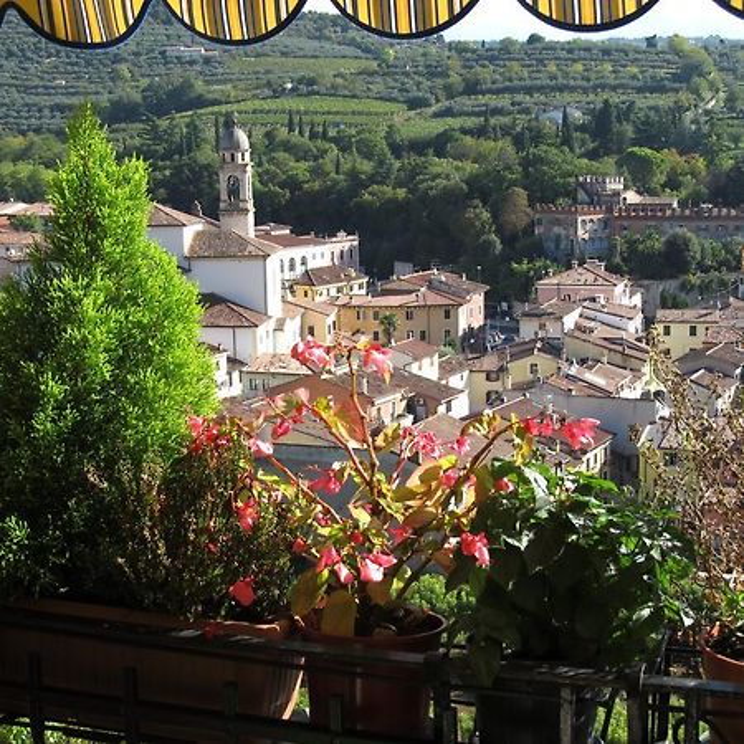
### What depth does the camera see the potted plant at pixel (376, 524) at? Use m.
The potted plant at pixel (376, 524) sits 3.343 m from the camera.

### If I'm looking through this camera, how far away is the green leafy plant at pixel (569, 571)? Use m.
The range from the camera to the green leafy plant at pixel (569, 571) is 3.281 m.

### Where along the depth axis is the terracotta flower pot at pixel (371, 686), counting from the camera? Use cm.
In this image, the depth of the terracotta flower pot at pixel (371, 686) is roughly 331.9 cm.

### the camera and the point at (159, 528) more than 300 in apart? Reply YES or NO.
NO

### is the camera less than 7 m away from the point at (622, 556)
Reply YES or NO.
YES

